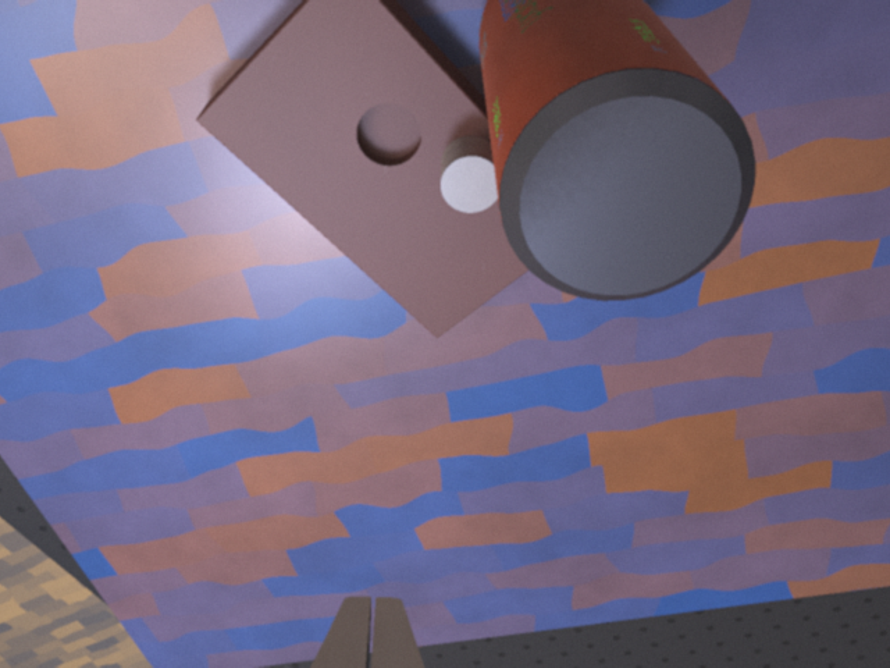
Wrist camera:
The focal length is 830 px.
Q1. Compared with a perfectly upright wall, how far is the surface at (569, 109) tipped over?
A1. 46 degrees

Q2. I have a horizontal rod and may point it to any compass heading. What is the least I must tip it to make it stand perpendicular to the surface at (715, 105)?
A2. 44 degrees

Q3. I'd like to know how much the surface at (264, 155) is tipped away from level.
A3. 0 degrees

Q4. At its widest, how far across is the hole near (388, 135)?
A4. 0.023 metres

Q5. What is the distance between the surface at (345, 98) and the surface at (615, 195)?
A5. 0.135 metres

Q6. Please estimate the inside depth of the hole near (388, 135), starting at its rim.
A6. 0.007 metres

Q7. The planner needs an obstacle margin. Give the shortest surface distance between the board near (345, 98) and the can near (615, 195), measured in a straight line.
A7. 0.006 metres

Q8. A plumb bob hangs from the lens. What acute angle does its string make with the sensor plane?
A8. 56 degrees

